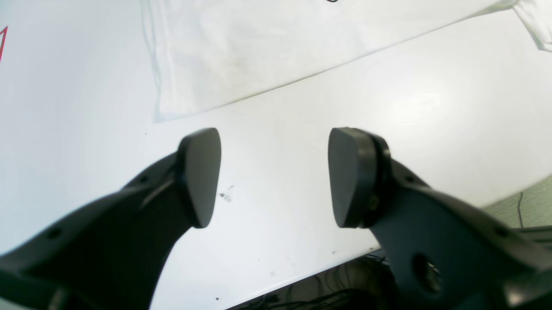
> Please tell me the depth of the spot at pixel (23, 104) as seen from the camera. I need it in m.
Somewhere near 0.297 metres.
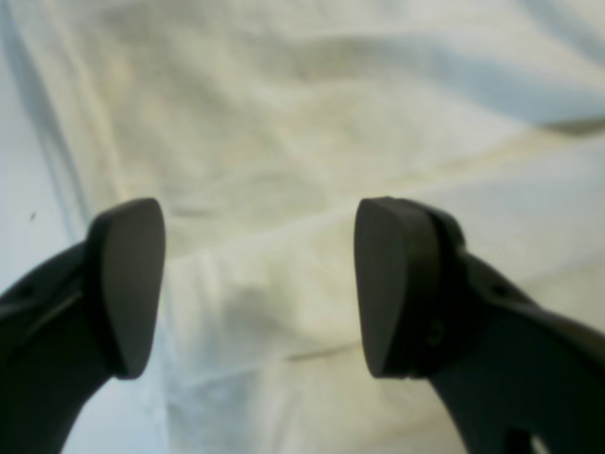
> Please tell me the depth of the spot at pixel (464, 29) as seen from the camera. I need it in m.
Somewhere near 0.182 metres.
